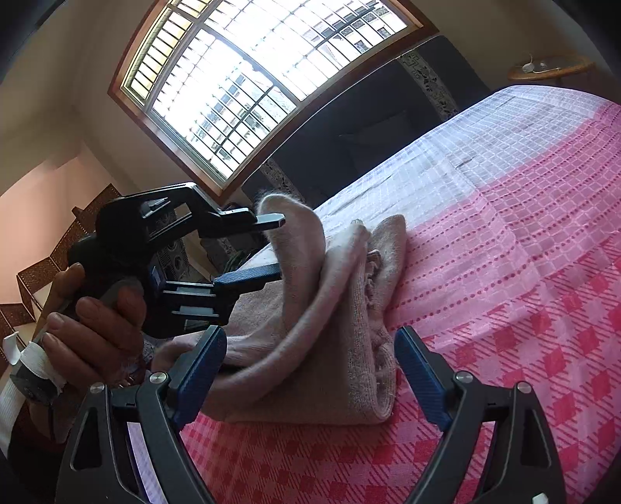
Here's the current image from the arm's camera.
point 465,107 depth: 0.746 meters
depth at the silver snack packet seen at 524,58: can't see any silver snack packet
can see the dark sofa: yes
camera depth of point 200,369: 0.081 meters
